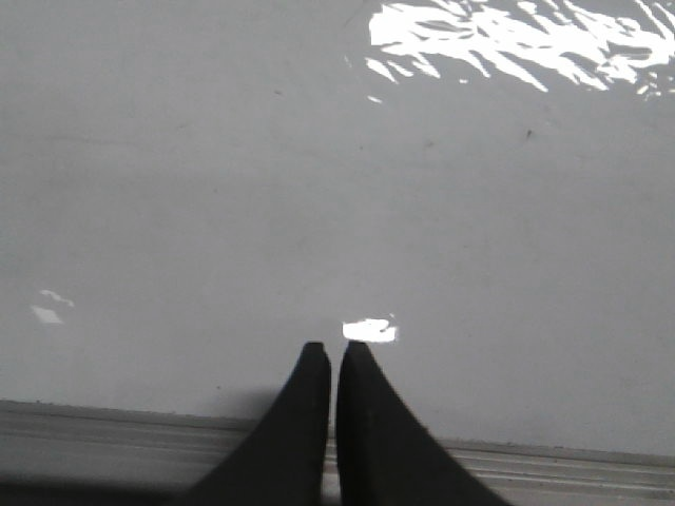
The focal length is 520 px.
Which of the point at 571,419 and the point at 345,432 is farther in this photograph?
the point at 571,419

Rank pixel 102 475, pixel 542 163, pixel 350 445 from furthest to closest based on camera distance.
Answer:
pixel 542 163, pixel 102 475, pixel 350 445

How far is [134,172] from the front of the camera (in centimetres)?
15.5

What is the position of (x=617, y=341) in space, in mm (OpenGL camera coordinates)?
(85, -33, -159)

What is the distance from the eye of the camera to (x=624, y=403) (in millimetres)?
158

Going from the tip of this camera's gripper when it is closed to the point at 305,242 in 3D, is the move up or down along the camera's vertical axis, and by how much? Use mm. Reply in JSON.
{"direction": "up", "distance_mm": 30}

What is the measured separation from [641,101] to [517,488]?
12.4 cm

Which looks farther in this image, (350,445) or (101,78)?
(101,78)

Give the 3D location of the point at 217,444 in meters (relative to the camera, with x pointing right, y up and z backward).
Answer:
(-0.034, -0.060, -0.149)

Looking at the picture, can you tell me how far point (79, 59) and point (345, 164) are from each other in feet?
0.277

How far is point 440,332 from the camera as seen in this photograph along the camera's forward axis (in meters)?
0.156

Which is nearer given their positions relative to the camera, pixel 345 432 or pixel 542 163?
pixel 345 432

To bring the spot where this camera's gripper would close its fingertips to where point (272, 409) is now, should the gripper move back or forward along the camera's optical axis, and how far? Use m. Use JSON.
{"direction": "back", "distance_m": 0.033}

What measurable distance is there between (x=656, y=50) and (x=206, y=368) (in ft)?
0.560

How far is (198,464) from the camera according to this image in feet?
0.478

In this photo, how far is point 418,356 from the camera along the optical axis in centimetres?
15.5

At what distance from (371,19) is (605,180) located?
0.289ft

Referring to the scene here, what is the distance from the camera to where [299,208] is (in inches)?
6.17

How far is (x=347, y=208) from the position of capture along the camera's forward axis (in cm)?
15.8

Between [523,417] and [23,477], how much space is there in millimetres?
141

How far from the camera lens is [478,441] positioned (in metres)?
0.155

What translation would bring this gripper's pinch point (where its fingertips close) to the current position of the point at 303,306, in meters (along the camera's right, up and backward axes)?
(-0.010, 0.011, -0.038)

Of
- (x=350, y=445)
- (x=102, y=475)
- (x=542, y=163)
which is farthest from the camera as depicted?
(x=542, y=163)

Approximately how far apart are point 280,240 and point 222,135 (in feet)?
0.119

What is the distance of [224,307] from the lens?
0.153 meters

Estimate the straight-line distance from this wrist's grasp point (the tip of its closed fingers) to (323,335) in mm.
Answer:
39

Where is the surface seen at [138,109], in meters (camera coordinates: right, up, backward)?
(-0.059, 0.037, -0.156)
